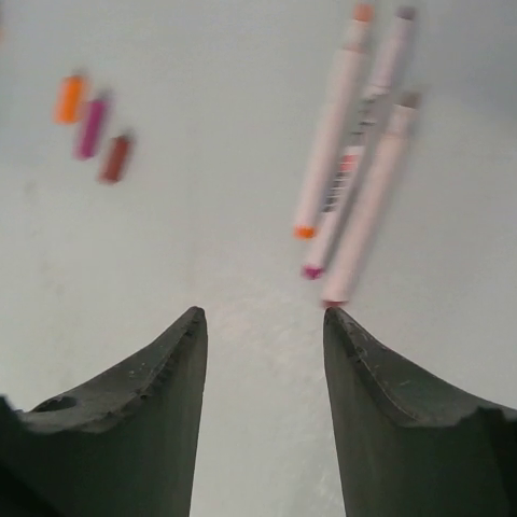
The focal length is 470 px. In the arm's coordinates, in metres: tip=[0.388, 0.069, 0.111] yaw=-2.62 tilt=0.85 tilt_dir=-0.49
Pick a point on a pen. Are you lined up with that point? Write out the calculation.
Pen: at (394, 140)
Spot straight below the gripper: (371, 260)
Error right in the image ≈ 0.011 m
Error up in the image ≈ 0.058 m
Image right, in the arm's axes = (cos(yaw), sin(yaw)) = (cos(-2.62), sin(-2.62)) = (-0.867, -0.498)
Image up, in the arm's axes = (-sin(yaw), cos(yaw)) = (0.498, -0.867)
Move = error right × image right + error up × image up = 0.011 × (-0.867, -0.498) + 0.058 × (0.498, -0.867) = (0.019, -0.056) m
Goal = tip + move = (0.388, 0.069) + (0.019, -0.056) = (0.407, 0.013) m
Length of the move = √(0.019² + (-0.056)²) = 0.059 m
Lined up (within 0.02 m)? 0.059 ≥ 0.02, so no
